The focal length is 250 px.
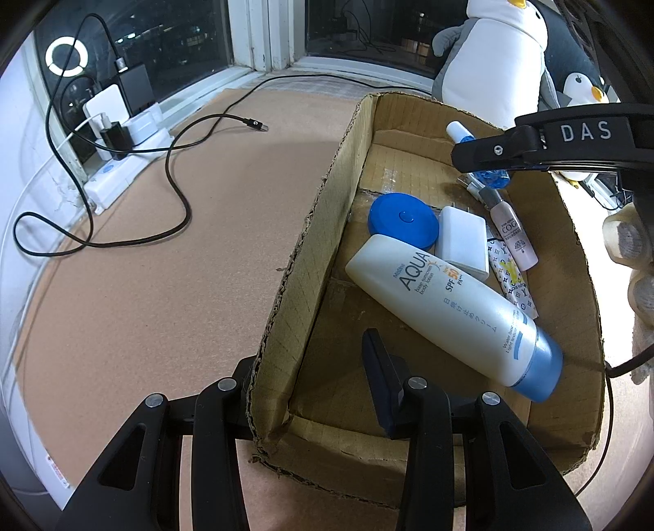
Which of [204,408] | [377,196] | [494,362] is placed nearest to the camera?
[204,408]

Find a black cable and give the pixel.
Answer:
(168, 170)

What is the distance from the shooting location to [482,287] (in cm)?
11.5

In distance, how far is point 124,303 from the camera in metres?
0.142

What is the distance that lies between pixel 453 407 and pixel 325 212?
9.3cm

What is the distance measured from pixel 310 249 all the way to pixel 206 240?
0.351 ft

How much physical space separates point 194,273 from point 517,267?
23.0 centimetres

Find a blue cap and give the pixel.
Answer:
(542, 368)

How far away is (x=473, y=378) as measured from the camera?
11.6cm

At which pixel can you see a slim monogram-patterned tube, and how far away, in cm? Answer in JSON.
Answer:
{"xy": [512, 281], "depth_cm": 13.9}

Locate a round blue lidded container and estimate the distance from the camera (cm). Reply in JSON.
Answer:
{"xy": [403, 220], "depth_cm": 15.6}

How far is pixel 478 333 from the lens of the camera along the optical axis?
0.335 ft

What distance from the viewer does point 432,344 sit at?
128mm

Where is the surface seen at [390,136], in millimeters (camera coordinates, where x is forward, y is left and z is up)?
(216, -69, 134)

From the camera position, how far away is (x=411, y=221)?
0.511 ft

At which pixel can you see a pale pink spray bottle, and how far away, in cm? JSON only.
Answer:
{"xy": [512, 237], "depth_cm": 14.6}

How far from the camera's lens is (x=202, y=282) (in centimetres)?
15.3

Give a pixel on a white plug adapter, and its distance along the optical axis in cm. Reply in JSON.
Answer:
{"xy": [464, 241], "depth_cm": 13.9}

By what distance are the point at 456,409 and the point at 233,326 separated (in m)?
0.122

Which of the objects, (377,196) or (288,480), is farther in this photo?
(377,196)

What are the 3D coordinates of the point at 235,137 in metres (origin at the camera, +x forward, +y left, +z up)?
(0.242, 0.095, 0.150)

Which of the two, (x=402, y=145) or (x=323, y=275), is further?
(x=402, y=145)

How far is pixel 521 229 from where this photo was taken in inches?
5.60
